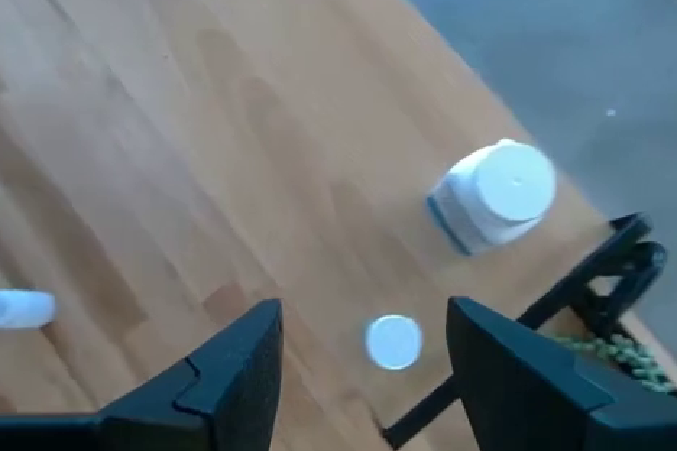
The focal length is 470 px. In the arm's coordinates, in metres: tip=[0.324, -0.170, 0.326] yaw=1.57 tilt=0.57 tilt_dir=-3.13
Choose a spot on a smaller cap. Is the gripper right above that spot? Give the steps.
Smaller cap: at (394, 341)
Spot straight below the gripper: (346, 327)
Gap right in the picture ~ 0.022 m
Gap up in the picture ~ -0.008 m
Picture right, in the arm's axes = (cos(yaw), sin(yaw)) = (cos(1.57), sin(1.57)) = (0.001, 1.000)
Picture up, in the arm's axes = (-sin(yaw), cos(yaw)) = (-1.000, 0.001)
Move = gap right * picture right + gap up * picture up = 0.022 * (0.001, 1.000) + (-0.008) * (-1.000, 0.001) = (0.008, 0.022) m
Goal = tip + move = (0.324, -0.170) + (0.008, 0.022) = (0.332, -0.148) m
Length of the move = sqrt(0.008**2 + 0.022**2) = 0.023 m
Lined up (within 0.02 m)? 0.023 >= 0.02, so no
